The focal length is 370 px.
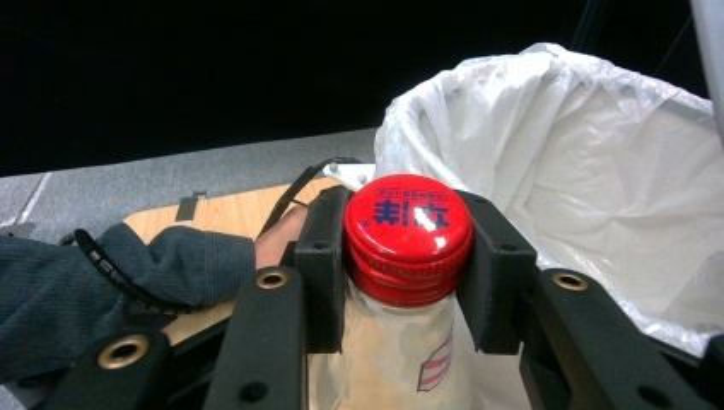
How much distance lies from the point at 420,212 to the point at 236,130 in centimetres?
131.6

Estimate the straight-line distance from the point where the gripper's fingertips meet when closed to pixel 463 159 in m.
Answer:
0.174

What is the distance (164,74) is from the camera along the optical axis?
1094 millimetres

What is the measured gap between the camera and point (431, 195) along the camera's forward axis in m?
0.095

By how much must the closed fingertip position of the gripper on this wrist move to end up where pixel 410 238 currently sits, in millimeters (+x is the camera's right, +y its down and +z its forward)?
(2, 1, -30)

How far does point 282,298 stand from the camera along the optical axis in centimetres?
6.6

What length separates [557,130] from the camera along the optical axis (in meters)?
0.285

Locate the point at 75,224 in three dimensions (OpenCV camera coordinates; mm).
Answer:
(-983, 69, 1268)

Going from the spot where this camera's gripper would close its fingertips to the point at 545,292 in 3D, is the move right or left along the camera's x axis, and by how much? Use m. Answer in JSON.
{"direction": "right", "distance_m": 0.025}

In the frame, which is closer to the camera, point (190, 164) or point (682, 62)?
point (682, 62)

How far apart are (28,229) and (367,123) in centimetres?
124.3

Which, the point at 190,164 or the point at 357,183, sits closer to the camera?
the point at 357,183

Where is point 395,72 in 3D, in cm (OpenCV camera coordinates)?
(11.8, -46.0, 129.3)

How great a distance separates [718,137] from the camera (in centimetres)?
22.0

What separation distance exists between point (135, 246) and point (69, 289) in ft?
0.185

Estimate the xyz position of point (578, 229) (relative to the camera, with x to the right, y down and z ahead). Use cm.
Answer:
(18.4, 2.1, 31.3)

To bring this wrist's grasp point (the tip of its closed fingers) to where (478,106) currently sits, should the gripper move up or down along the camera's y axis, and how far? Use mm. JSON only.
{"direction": "up", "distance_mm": 74}

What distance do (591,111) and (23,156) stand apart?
4.929ft

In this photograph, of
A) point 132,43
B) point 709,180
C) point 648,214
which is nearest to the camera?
point 709,180

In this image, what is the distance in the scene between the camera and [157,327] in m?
0.364

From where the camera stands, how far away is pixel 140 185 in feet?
4.489

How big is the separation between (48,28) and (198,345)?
4.124 feet

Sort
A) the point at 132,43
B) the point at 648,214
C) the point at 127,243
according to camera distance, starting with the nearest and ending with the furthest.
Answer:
the point at 648,214
the point at 127,243
the point at 132,43

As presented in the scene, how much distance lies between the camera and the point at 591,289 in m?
0.069

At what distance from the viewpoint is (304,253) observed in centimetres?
7.6

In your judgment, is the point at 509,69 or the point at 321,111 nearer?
the point at 509,69
